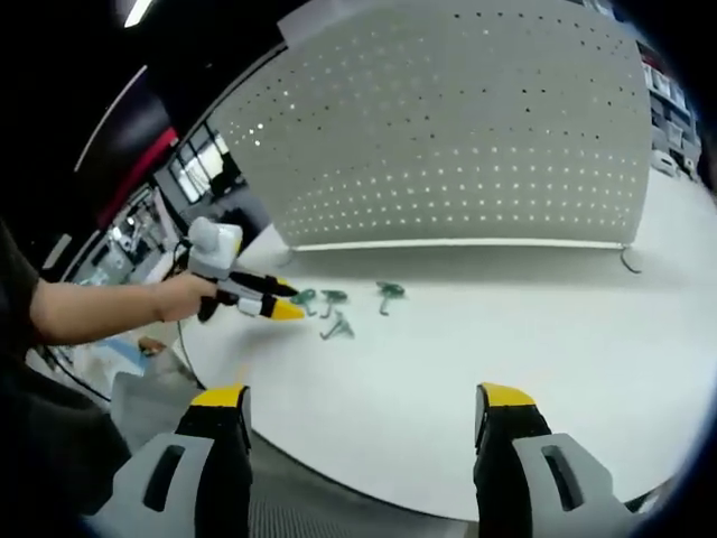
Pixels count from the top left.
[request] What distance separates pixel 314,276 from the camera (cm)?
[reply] About 43.9 cm.
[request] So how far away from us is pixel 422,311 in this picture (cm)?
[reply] About 29.7 cm.
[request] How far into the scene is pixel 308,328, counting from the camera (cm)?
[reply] About 34.6 cm.
